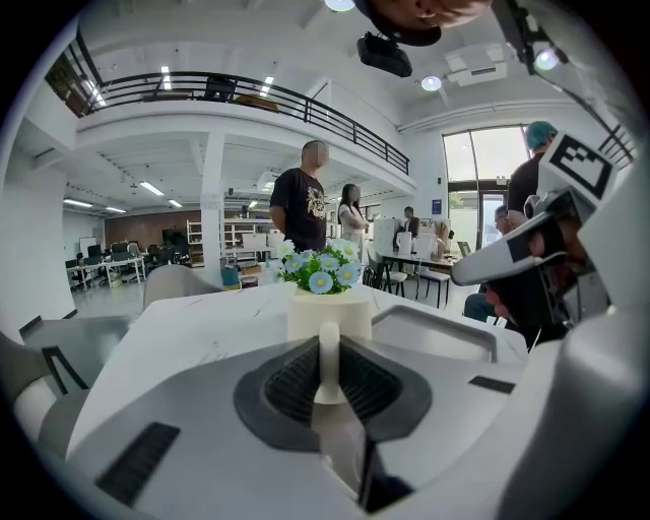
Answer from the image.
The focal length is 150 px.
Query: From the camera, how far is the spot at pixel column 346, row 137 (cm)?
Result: 284.9cm.
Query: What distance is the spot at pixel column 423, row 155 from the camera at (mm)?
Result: 4054mm.
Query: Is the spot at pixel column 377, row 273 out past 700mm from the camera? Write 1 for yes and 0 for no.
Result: 1
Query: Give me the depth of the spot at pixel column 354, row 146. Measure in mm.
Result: 2693mm.
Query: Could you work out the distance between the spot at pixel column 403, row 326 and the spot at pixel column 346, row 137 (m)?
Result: 3.886m.
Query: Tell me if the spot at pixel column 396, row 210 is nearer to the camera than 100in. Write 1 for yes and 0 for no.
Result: 0
